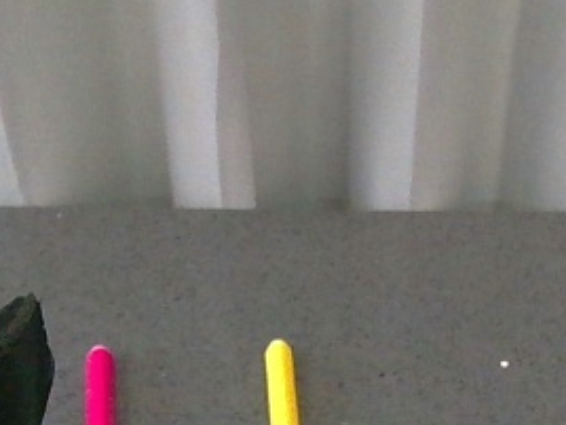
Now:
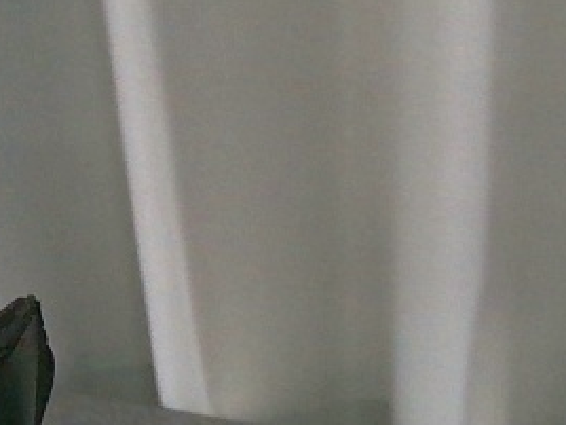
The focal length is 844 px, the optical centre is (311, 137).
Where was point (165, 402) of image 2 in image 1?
out of view
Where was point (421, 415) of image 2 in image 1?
[191, 179]
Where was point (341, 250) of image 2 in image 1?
[119, 60]
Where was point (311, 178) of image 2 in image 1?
[89, 0]
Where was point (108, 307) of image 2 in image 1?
out of view
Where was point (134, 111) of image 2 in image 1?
out of view
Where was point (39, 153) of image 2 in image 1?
out of view
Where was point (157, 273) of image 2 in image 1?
out of view
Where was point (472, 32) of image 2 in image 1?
out of view
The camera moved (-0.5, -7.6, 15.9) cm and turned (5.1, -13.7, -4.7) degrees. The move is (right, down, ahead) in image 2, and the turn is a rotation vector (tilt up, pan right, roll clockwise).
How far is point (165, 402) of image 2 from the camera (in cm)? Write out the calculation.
Same point in image 1: out of view, so can't triangulate
Estimated depth ~ 55.3 cm
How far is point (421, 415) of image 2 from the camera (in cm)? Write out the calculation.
Same point in image 1: (191, 179)
Lens distortion: small
With the camera's turn undone = (191, 179) rotated by (-5.1, 13.7, 4.7) degrees = (387, 253)
Parallax in y = 253 - 415 = -162 px
Pixels from centre = 253 - 137 = 116 px
Depth = (focal length * move down - pixels from centre * move ahead) / parallax = (844 * (-7.6) - 116 * 15.9) / (-162) = (-6414.4 - 1844.4) / (-162) = -8258.8 / (-162) = 51.0 cm
